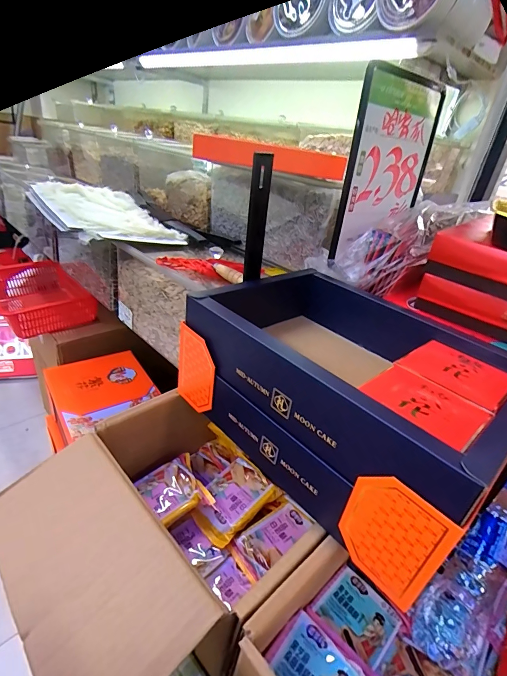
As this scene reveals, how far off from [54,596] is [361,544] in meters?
0.28

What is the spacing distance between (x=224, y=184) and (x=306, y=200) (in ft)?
0.94

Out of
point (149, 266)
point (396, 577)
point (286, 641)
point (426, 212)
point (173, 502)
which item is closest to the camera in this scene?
point (396, 577)

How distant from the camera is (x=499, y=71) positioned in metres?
0.89

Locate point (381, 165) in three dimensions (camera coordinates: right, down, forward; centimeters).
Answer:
(21.5, -29.0, 59.7)

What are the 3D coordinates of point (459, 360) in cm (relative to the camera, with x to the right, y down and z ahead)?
(24.7, 2.7, 42.4)

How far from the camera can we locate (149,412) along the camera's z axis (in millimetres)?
504

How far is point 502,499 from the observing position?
1.521 feet

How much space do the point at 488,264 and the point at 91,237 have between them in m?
0.68

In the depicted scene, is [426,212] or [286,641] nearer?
[286,641]

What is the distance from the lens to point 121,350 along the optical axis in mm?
1145

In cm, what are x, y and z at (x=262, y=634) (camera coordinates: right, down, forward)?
(0.7, 24.2, 29.0)

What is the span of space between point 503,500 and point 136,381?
0.88 metres

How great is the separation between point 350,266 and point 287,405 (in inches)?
12.15

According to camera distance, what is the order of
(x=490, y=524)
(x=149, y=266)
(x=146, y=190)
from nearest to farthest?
(x=490, y=524) < (x=149, y=266) < (x=146, y=190)

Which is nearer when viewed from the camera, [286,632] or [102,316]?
[286,632]

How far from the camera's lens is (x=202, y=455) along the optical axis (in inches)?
24.18

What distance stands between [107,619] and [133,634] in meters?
0.03

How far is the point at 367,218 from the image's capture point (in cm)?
63.7

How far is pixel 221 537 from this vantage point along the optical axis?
0.48m

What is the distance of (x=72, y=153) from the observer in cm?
145.6

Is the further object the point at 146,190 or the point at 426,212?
the point at 146,190

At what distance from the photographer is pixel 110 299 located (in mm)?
884
